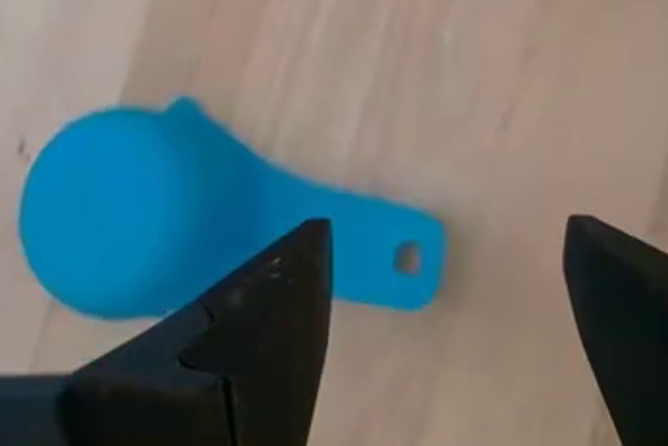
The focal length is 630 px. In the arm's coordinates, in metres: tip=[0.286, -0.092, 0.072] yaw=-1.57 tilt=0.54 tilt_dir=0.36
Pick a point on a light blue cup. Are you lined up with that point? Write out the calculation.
Light blue cup: pixel (157, 203)
Spot straight below the gripper: (479, 244)
Gap right in the picture ≈ -0.090 m
Gap up in the picture ≈ 0.012 m
Picture right, in the arm's axes = (cos(yaw), sin(yaw)) = (cos(-1.57), sin(-1.57)) = (0.001, -1.000)
Picture up, in the arm's axes = (-sin(yaw), cos(yaw)) = (1.000, 0.001)
Move = gap right × picture right + gap up × picture up = -0.090 × (0.001, -1.000) + 0.012 × (1.000, 0.001) = (0.012, 0.090) m
Goal = tip + move = (0.286, -0.092) + (0.012, 0.090) = (0.298, -0.002) m
Length of the move = √(0.012² + 0.090²) = 0.091 m
Lined up (within 0.02 m)? 0.091 ≥ 0.02, so no
